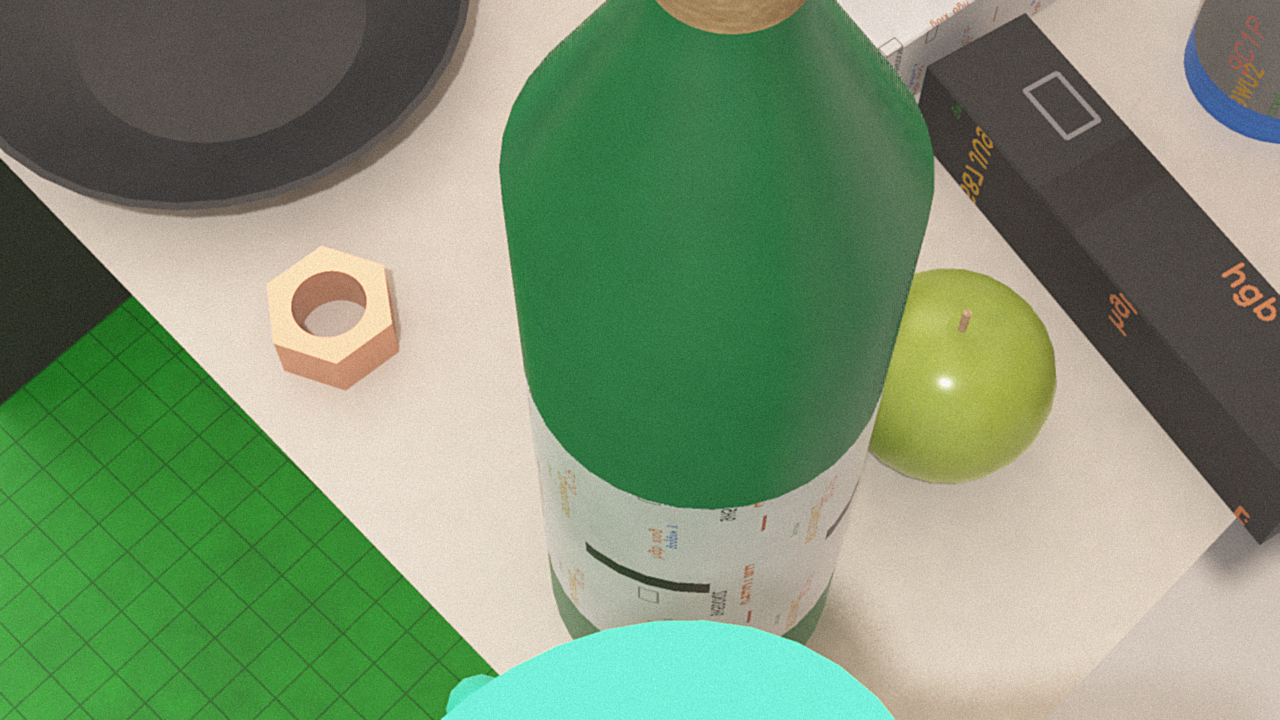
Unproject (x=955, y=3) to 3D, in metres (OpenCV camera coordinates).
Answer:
(0.108, -0.122, 0.625)

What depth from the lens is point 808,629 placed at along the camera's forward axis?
549 millimetres

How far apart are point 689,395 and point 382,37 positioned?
33.6 centimetres

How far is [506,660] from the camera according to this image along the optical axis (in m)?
0.562

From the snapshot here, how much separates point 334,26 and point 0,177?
83.6 cm

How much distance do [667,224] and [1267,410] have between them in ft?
0.962

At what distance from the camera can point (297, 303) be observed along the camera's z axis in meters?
0.603

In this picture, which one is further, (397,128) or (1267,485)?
(397,128)

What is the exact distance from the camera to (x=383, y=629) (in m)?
1.510

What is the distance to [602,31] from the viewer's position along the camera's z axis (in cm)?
33.3

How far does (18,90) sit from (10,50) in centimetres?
1.9

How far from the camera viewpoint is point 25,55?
2.136ft

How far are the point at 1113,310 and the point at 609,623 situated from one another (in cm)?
19.8

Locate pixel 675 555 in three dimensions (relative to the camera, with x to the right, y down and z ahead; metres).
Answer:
(0.009, 0.048, 0.445)

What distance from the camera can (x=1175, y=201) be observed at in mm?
590

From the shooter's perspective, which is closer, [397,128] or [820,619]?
[820,619]

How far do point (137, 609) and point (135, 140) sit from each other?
3.130ft

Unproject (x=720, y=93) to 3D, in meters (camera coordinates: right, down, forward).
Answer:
(0.014, -0.046, 0.316)

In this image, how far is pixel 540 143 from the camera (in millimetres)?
351

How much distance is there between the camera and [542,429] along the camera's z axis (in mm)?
434

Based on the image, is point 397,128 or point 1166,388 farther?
point 397,128
